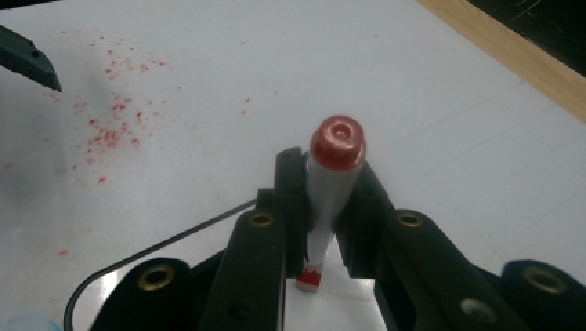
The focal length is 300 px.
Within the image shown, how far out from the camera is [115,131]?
20.3cm

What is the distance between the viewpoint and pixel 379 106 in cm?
23.4

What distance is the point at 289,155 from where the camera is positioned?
0.10 m

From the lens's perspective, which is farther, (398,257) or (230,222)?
(230,222)

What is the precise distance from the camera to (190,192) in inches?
7.15

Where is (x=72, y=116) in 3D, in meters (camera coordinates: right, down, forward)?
(-0.153, -0.034, 0.207)

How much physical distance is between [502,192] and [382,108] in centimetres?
10.0

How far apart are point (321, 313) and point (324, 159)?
106 millimetres

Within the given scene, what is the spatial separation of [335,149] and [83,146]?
193 mm

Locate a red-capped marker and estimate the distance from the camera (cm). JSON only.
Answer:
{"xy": [332, 181], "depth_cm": 7.5}

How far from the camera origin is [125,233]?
165 millimetres

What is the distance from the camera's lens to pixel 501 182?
0.20 meters

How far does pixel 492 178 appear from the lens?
0.668 ft

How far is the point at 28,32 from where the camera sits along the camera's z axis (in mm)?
252

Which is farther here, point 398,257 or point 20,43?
point 20,43

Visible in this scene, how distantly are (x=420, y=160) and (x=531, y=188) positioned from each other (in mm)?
75

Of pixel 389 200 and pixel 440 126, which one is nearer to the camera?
pixel 389 200

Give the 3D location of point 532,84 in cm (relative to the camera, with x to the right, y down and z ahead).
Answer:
(21.4, -7.2, 26.5)
